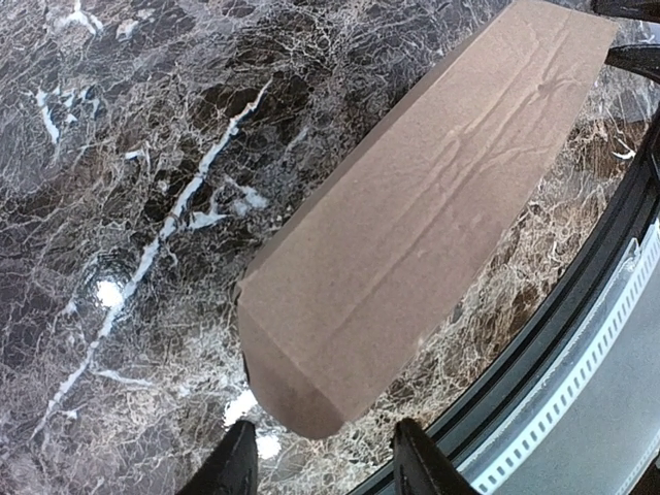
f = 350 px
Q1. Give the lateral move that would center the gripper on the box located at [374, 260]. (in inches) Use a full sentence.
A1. For the fingers to line up with the box, the hand should shift 0.4 in to the right.

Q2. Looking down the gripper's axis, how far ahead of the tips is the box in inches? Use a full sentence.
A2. The approach depth from the fingertips to the box is about 0.6 in.

